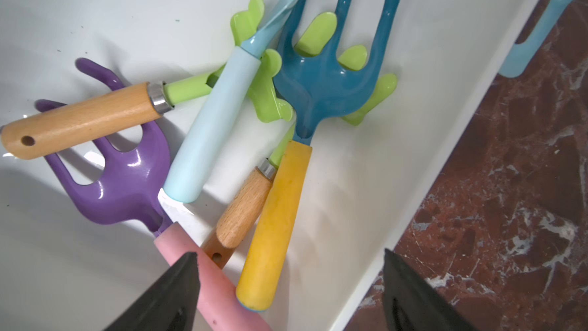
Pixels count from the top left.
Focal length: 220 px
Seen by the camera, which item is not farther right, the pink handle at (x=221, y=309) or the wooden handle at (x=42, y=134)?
The wooden handle
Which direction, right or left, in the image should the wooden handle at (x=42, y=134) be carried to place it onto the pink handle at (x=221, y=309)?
Right
